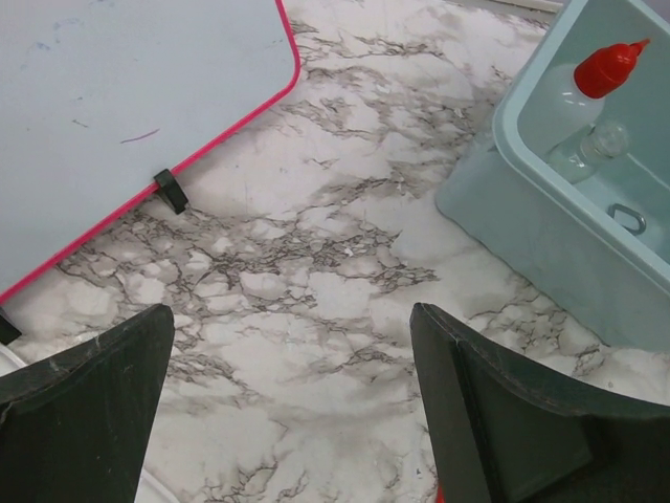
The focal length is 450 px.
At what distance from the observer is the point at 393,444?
0.379 m

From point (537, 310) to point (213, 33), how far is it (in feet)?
1.263

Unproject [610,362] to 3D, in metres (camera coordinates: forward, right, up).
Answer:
(0.465, 0.279, -0.112)

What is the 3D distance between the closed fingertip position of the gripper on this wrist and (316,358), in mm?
241

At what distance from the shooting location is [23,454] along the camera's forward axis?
68 millimetres

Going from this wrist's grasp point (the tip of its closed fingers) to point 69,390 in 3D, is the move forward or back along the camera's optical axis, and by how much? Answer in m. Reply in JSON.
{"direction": "back", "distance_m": 0.067}

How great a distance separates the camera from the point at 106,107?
0.989 ft

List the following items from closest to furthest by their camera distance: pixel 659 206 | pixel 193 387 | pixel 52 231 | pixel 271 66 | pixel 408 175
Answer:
pixel 52 231, pixel 193 387, pixel 271 66, pixel 408 175, pixel 659 206

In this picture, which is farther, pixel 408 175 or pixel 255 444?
pixel 408 175

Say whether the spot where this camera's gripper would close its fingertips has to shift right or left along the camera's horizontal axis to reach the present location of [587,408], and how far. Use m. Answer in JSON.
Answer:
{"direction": "right", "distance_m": 0.050}

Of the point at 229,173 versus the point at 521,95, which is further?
the point at 229,173

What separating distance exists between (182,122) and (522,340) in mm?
364

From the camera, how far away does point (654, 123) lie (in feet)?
1.465

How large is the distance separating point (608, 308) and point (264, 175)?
32.6cm

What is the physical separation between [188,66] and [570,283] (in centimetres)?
36.6

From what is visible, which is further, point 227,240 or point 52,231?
point 227,240

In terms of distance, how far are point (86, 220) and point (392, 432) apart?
0.294 meters

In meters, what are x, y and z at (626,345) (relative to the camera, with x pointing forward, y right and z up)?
(0.440, 0.278, -0.090)

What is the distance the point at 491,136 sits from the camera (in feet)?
1.109

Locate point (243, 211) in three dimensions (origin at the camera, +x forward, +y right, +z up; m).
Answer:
(0.393, -0.080, 0.035)

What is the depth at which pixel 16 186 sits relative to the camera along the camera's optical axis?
0.921 ft

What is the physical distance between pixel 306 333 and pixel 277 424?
0.249 feet

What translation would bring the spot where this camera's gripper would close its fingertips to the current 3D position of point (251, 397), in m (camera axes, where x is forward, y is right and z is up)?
(0.208, -0.053, -0.096)

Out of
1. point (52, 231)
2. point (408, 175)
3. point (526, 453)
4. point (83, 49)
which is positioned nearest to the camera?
point (526, 453)

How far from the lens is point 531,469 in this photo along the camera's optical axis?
0.072 meters

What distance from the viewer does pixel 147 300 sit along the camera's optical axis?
35.2 centimetres

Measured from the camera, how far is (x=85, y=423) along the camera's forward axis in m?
0.088
